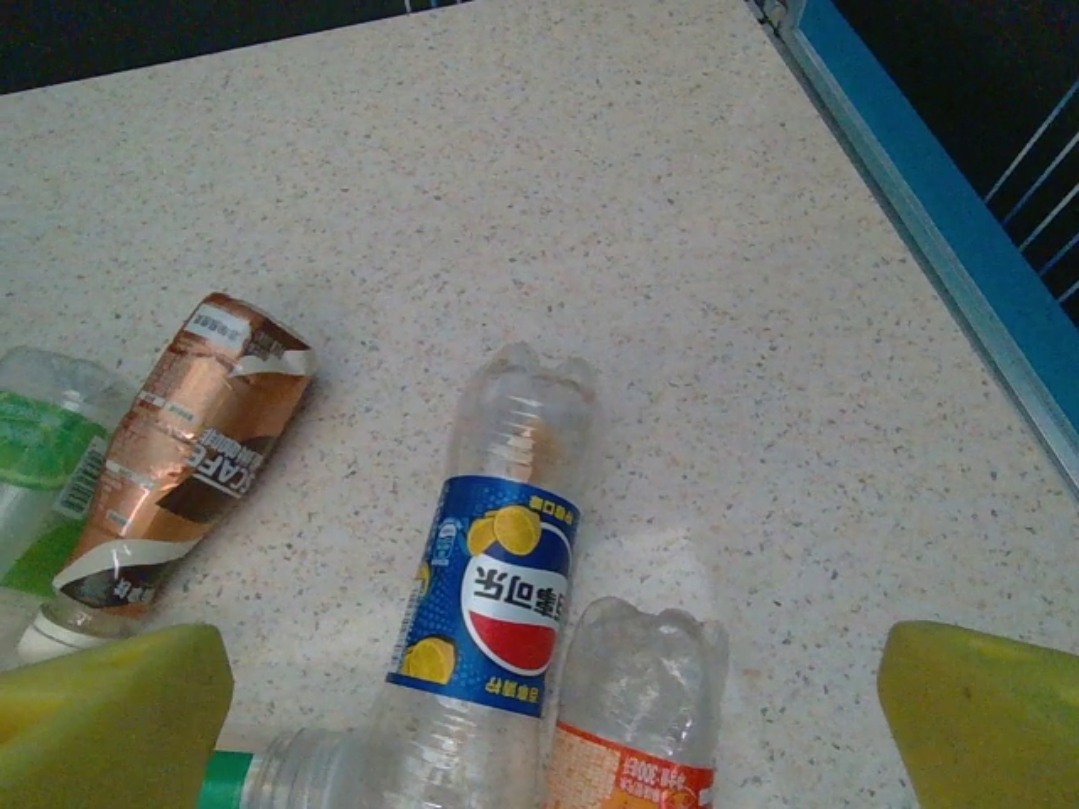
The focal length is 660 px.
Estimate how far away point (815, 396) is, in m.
0.319
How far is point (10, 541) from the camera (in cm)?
25.7
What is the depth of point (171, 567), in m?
0.278
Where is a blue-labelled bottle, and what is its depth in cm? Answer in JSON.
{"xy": [459, 708], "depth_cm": 21.4}
